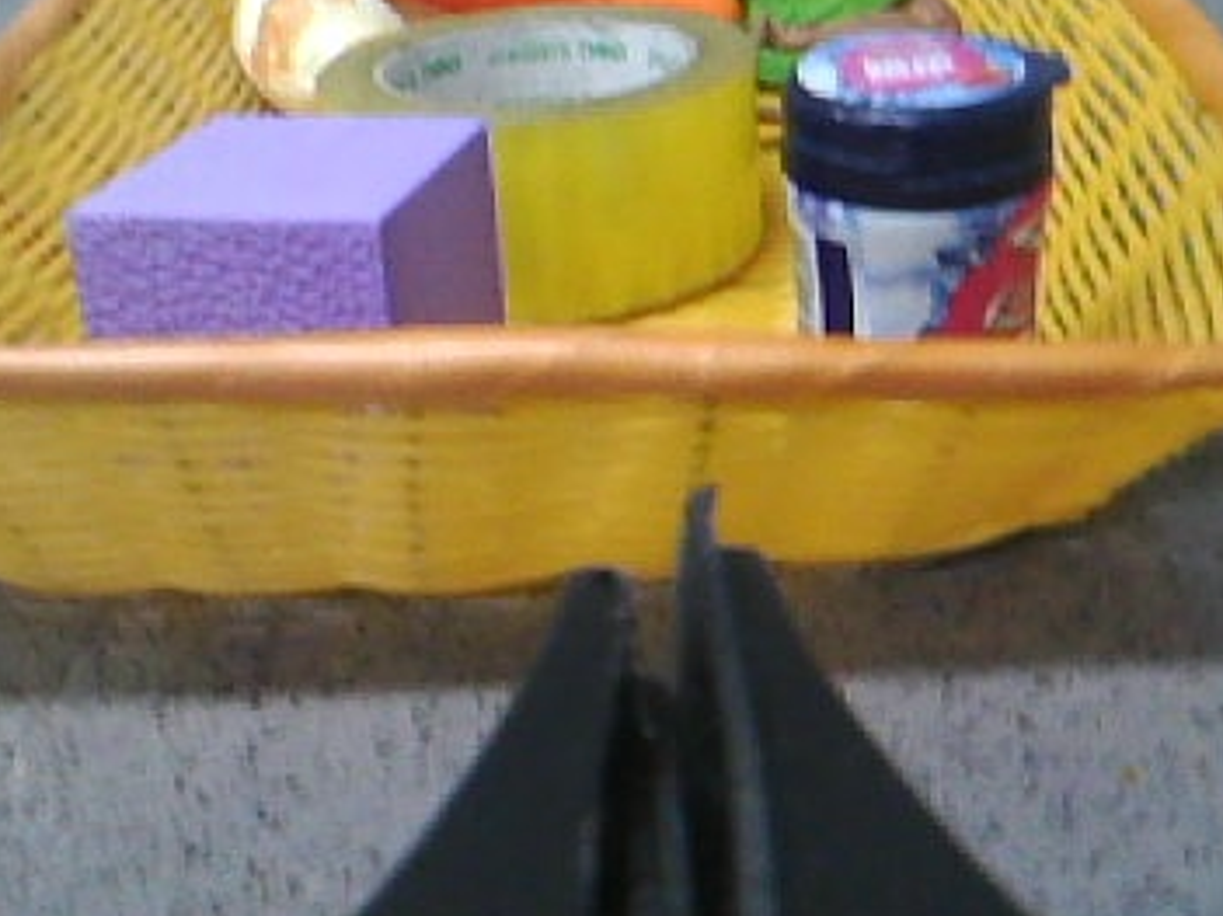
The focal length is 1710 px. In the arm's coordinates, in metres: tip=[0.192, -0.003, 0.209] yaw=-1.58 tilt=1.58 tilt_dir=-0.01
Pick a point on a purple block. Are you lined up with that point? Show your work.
Purple block: pixel (283, 231)
Going straight down, the gripper lands: below the image
Offset right in the image ≈ -0.068 m
Offset up in the image ≈ 0.175 m
Image right, in the arm's axes = (cos(yaw), sin(yaw)) = (cos(-1.58), sin(-1.58)) = (-0.009, -1.000)
Image up, in the arm's axes = (-sin(yaw), cos(yaw)) = (1.000, -0.009)
Move = offset right * image right + offset up * image up = -0.068 * (-0.009, -1.000) + 0.175 * (1.000, -0.009) = (0.176, 0.066) m
New position = tip + move = (0.192, -0.003) + (0.176, 0.066) = (0.368, 0.063) m
Length of the move = sqrt(0.176^2 + 0.066^2) = 0.188 m
Lined up (within 0.02 m)? 0.188 >= 0.02, so no
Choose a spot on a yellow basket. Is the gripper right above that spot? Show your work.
Yellow basket: pixel (479, 440)
Going straight down, the gripper lands: below the image
Offset right in the image ≈ -0.033 m
Offset up in the image ≈ 0.137 m
Image right, in the arm's axes = (cos(yaw), sin(yaw)) = (cos(-1.58), sin(-1.58)) = (-0.009, -1.000)
Image up, in the arm's axes = (-sin(yaw), cos(yaw)) = (1.000, -0.009)
Move = offset right * image right + offset up * image up = -0.033 * (-0.009, -1.000) + 0.137 * (1.000, -0.009) = (0.137, 0.032) m
New position = tip + move = (0.192, -0.003) + (0.137, 0.032) = (0.329, 0.029) m
Length of the move = sqrt(0.137^2 + 0.032^2) = 0.141 m
Lined up (within 0.02 m)? 0.141 >= 0.02, so no
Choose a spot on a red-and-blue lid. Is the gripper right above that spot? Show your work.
Red-and-blue lid: pixel (925, 175)
Going straight down, the gripper lands: below the image
Offset right in the image ≈ 0.040 m
Offset up in the image ≈ 0.169 m
Image right, in the arm's axes = (cos(yaw), sin(yaw)) = (cos(-1.58), sin(-1.58)) = (-0.009, -1.000)
Image up, in the arm's axes = (-sin(yaw), cos(yaw)) = (1.000, -0.009)
Move = offset right * image right + offset up * image up = 0.040 * (-0.009, -1.000) + 0.169 * (1.000, -0.009) = (0.169, -0.042) m
New position = tip + move = (0.192, -0.003) + (0.169, -0.042) = (0.361, -0.045) m
Length of the move = sqrt(0.169^2 + (-0.042)^2) = 0.174 m
Lined up (within 0.02 m)? 0.174 >= 0.02, so no
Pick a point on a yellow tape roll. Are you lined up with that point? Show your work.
Yellow tape roll: pixel (562, 151)
Going straight down, the gripper lands: below the image
Offset right in the image ≈ -0.026 m
Offset up in the image ≈ 0.265 m
Image right, in the arm's axes = (cos(yaw), sin(yaw)) = (cos(-1.58), sin(-1.58)) = (-0.009, -1.000)
Image up, in the arm's axes = (-sin(yaw), cos(yaw)) = (1.000, -0.009)
Move = offset right * image right + offset up * image up = -0.026 * (-0.009, -1.000) + 0.265 * (1.000, -0.009) = (0.265, 0.024) m
New position = tip + move = (0.192, -0.003) + (0.265, 0.024) = (0.457, 0.021) m
Length of the move = sqrt(0.265^2 + 0.024^2) = 0.266 m
Lined up (within 0.02 m)? 0.266 >= 0.02, so no
